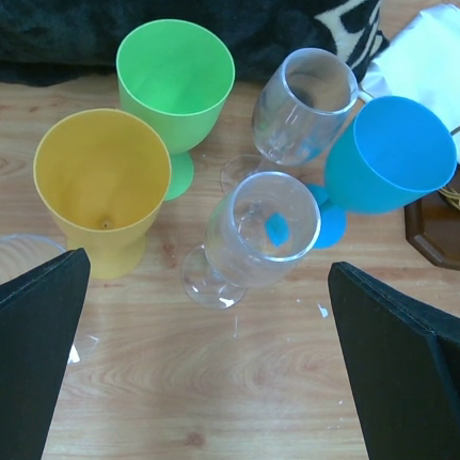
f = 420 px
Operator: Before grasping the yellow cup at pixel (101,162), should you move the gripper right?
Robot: No.
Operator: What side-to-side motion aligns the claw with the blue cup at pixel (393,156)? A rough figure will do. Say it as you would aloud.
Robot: Right by fifteen centimetres.
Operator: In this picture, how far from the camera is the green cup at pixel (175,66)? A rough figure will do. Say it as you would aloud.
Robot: Thirty-four centimetres.
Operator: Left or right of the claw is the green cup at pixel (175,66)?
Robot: Left.
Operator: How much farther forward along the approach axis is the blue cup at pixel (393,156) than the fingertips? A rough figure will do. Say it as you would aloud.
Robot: Nineteen centimetres.
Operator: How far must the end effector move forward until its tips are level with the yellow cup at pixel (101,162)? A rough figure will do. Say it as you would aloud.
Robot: Fifteen centimetres.
